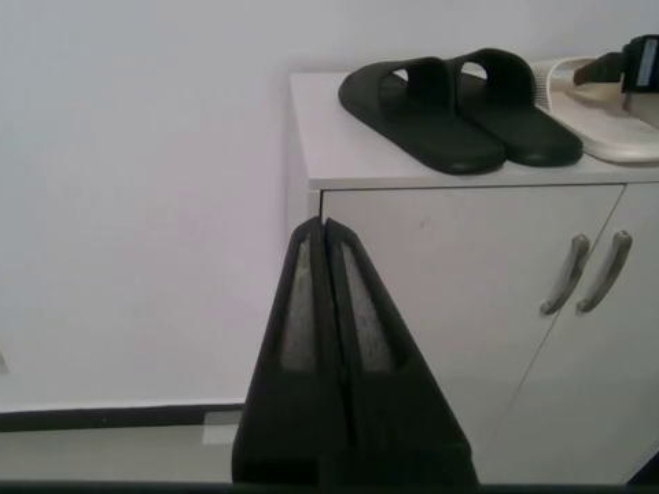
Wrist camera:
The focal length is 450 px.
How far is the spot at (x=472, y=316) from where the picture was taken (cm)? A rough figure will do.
I'd estimate 39 cm.
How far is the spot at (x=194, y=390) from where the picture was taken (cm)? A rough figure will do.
I'd estimate 76 cm.
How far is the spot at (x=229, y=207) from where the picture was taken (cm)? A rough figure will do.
I'd estimate 57 cm.
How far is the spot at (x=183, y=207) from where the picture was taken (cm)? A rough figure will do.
I'd estimate 56 cm.
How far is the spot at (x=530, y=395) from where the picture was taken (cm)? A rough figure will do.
I'd estimate 49 cm.
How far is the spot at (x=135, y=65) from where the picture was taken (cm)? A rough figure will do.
I'd estimate 46 cm.
